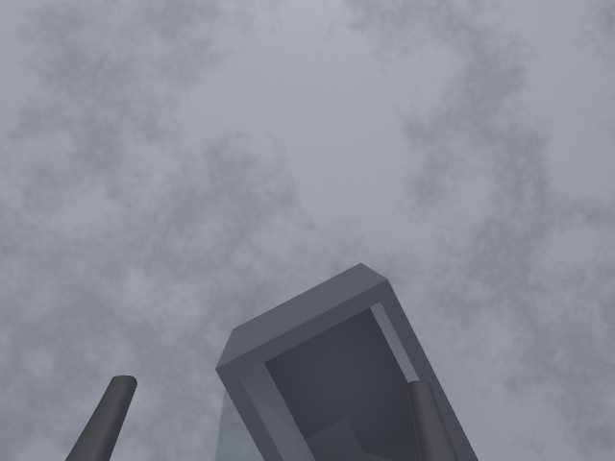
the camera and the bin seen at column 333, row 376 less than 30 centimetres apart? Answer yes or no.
yes
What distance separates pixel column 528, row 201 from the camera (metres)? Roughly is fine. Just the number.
0.23
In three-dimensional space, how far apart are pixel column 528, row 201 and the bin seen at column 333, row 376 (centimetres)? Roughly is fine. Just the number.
15
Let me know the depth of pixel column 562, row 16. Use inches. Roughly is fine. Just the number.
9
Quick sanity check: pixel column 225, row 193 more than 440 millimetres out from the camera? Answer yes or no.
no
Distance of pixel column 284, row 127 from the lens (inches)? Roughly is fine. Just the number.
9
